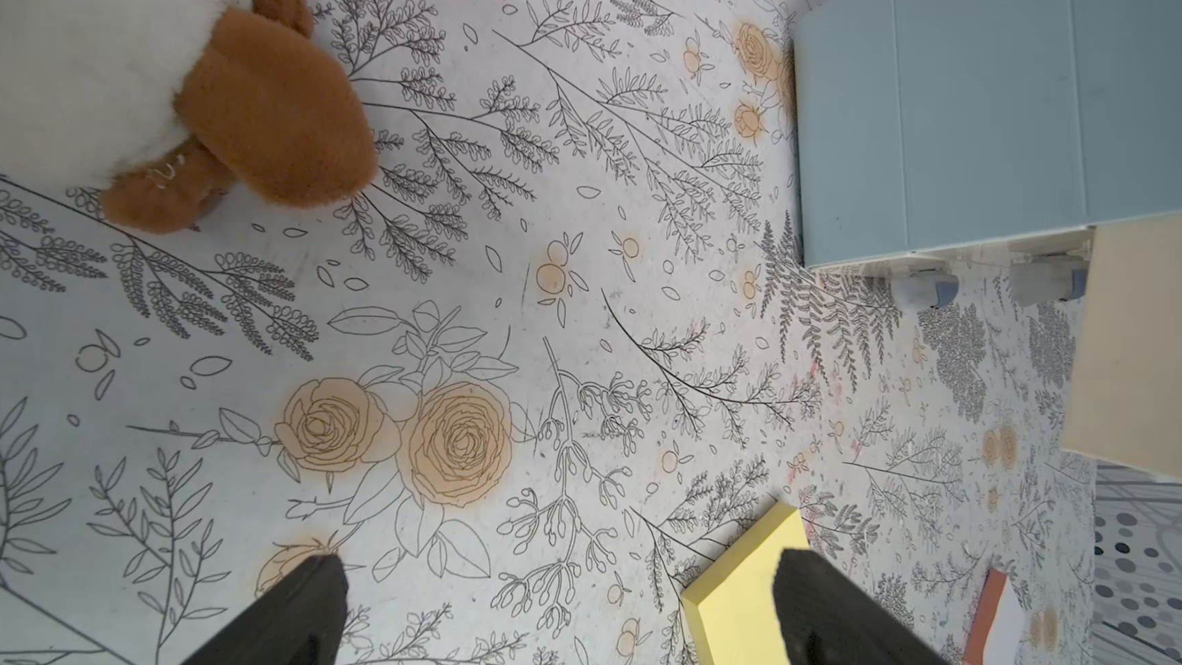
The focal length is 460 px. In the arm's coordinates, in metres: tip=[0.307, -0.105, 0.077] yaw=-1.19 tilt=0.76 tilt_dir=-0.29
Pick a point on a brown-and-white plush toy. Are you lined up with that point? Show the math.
Brown-and-white plush toy: pixel (104, 43)
Going straight down, the gripper lands at: (450, 492)
Offset right in the image ≈ -0.084 m
Offset up in the image ≈ 0.099 m
Image right, in the arm's axes = (cos(yaw), sin(yaw)) = (cos(-1.19), sin(-1.19)) = (0.372, -0.928)
Image up, in the arm's axes = (-sin(yaw), cos(yaw)) = (0.928, 0.372)
Move = offset right * image right + offset up * image up = -0.084 * (0.372, -0.928) + 0.099 * (0.928, 0.372) = (0.061, 0.115) m
Goal = tip + move = (0.307, -0.105) + (0.061, 0.115) = (0.368, 0.010) m
Length of the move = sqrt(0.061^2 + 0.115^2) = 0.130 m
Lined up (within 0.02 m)? 0.130 >= 0.02, so no
